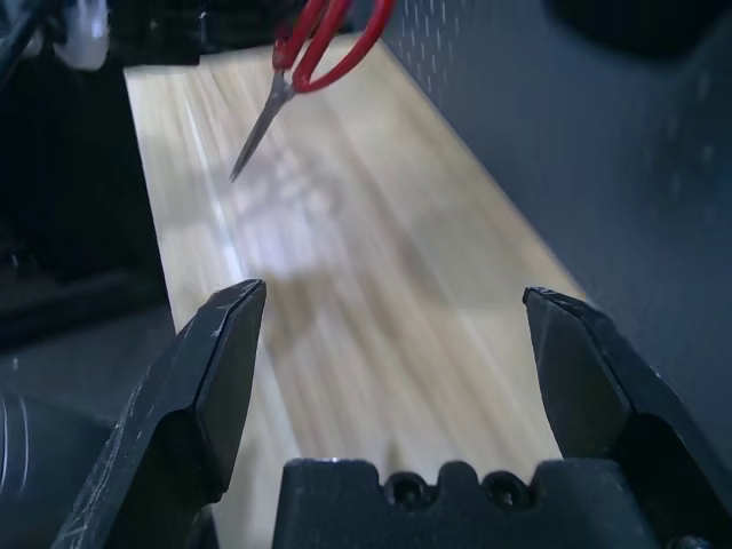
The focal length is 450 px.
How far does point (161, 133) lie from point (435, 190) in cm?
25.6

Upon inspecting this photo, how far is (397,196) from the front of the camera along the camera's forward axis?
0.40 meters

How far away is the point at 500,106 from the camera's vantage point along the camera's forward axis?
37.4cm

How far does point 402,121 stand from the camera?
458mm

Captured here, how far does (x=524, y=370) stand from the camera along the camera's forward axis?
0.996 feet

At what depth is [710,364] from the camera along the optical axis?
26.6 cm

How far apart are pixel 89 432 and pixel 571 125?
430mm

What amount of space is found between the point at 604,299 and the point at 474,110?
19.8 cm

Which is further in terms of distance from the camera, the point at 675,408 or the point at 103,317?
the point at 103,317

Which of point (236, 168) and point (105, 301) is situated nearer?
point (236, 168)

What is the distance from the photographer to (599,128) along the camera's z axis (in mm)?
291

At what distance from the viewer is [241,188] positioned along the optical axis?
386 mm

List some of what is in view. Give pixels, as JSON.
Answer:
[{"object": "scissors", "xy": [325, 40]}]

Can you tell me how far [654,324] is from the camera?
0.962ft

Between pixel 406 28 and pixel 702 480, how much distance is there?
499 millimetres

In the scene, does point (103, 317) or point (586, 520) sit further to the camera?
point (103, 317)

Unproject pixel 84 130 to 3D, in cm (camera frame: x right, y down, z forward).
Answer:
(-45.4, -22.6, 73.8)

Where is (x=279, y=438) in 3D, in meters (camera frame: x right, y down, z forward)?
(-0.048, 0.099, 0.265)
